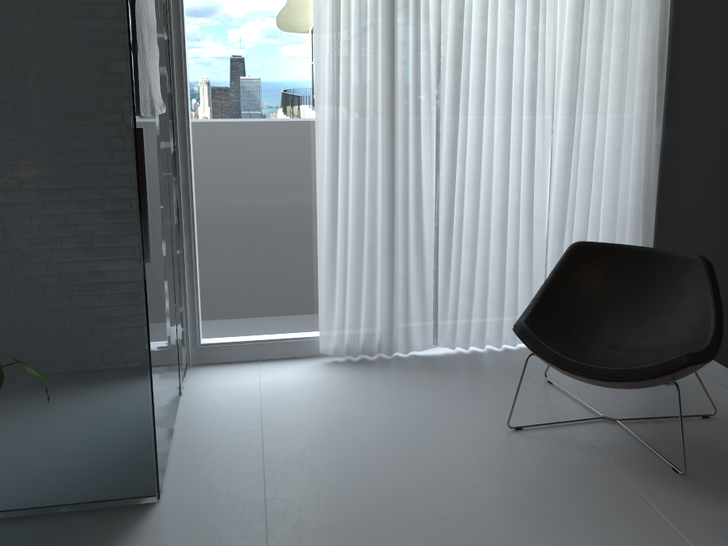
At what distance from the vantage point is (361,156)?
11.1ft

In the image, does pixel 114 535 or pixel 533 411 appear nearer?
pixel 114 535

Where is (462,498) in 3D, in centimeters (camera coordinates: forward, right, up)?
(248, 34, -78)

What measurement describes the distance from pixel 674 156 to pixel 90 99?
284cm

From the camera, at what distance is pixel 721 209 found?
128 inches

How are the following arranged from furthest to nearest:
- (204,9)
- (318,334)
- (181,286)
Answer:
(318,334) → (181,286) → (204,9)

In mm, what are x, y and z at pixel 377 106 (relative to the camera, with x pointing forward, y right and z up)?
(3380, 68, 811)

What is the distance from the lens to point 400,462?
2.72 m

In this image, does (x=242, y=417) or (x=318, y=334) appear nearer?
(x=242, y=417)

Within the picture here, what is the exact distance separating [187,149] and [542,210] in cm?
183

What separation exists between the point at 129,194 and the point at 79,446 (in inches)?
34.0

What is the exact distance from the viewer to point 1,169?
6.99 ft

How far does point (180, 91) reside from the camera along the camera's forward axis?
328cm

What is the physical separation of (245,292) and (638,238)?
212cm

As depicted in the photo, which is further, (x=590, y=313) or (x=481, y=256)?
(x=481, y=256)

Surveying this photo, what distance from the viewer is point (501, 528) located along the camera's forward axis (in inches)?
91.3

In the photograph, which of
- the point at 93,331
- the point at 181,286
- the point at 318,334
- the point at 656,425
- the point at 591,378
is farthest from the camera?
the point at 318,334

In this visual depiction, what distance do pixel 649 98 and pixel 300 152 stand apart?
1849mm

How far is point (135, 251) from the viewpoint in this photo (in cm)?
226

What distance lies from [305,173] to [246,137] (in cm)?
34

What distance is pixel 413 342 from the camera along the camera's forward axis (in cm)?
375

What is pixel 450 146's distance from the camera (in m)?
3.48

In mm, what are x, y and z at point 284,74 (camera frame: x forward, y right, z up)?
(3390, -392, 974)
